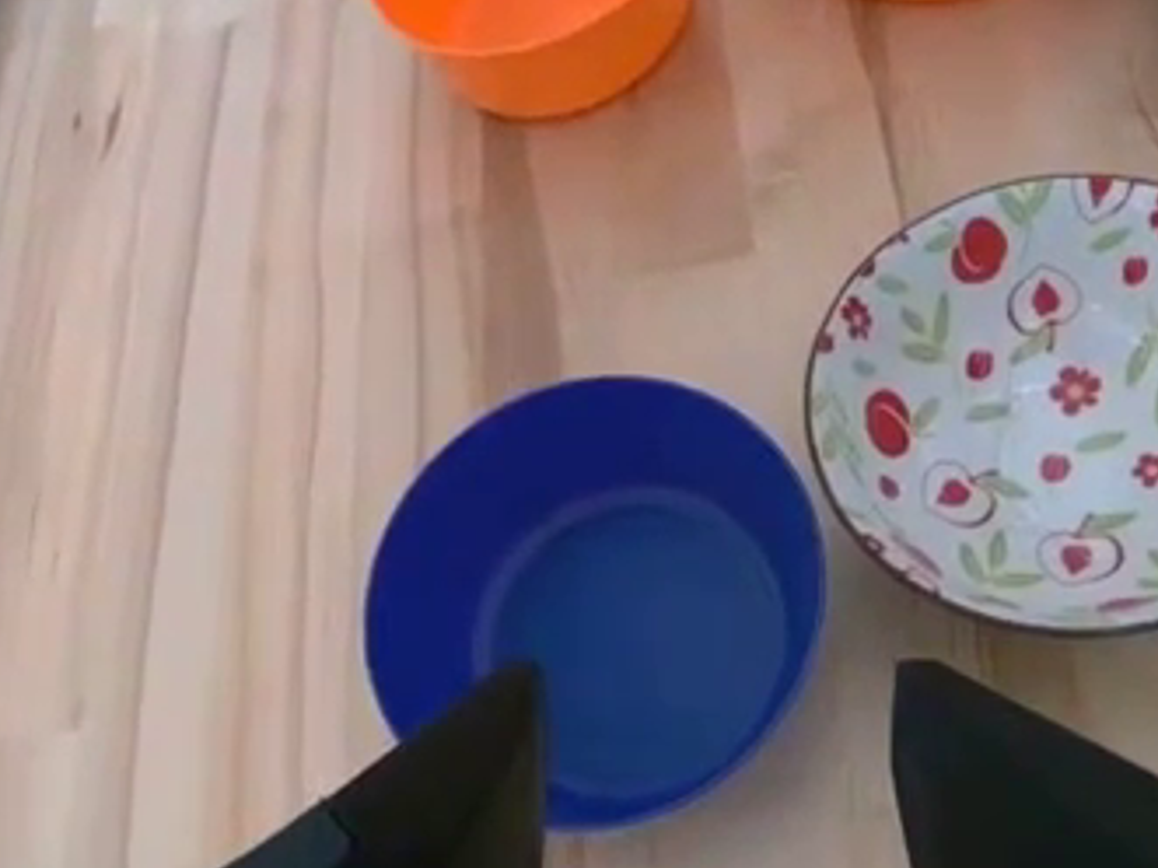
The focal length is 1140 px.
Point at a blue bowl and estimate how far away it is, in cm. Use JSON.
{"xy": [603, 554], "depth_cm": 33.2}
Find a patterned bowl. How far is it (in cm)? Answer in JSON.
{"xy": [1086, 407], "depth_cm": 30.3}
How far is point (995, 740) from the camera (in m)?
0.087
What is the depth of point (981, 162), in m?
0.355
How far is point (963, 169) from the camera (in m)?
0.355
